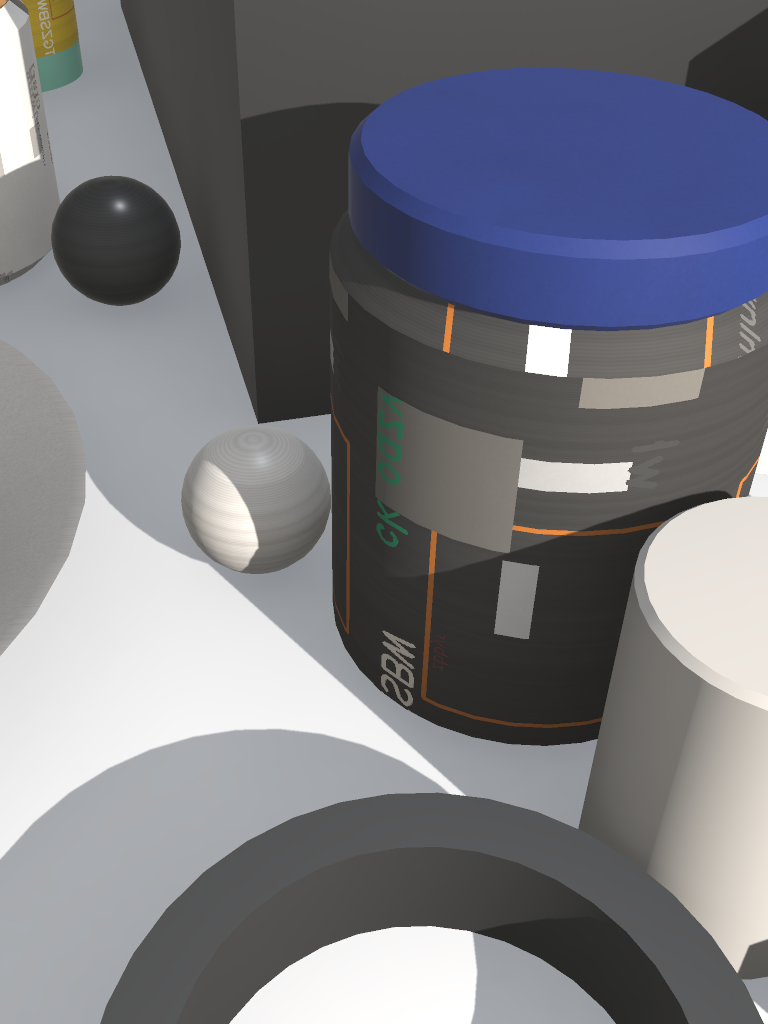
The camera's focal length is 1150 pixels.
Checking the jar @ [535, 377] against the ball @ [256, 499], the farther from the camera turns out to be the ball.
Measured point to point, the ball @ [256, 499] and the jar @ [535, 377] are 93 millimeters apart.
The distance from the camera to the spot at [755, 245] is 171 millimeters.
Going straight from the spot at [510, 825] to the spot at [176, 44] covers 290 millimeters.
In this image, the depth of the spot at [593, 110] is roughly 204 millimeters.
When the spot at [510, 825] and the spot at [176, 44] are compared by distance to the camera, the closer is the spot at [510, 825].
